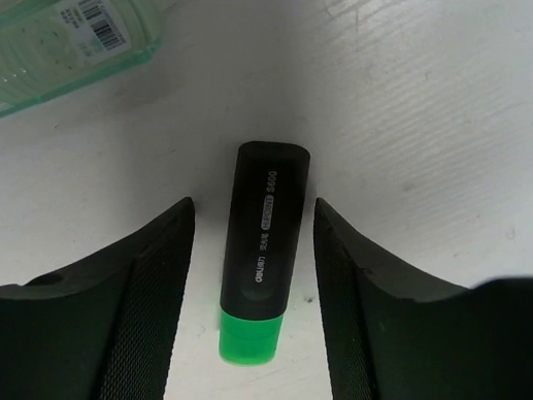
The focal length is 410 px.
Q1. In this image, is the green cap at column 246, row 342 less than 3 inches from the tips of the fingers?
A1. Yes

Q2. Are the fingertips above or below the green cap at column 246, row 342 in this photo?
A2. Above

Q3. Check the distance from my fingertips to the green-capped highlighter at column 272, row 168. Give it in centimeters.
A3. 2.3 centimeters

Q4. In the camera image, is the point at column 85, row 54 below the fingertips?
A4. No

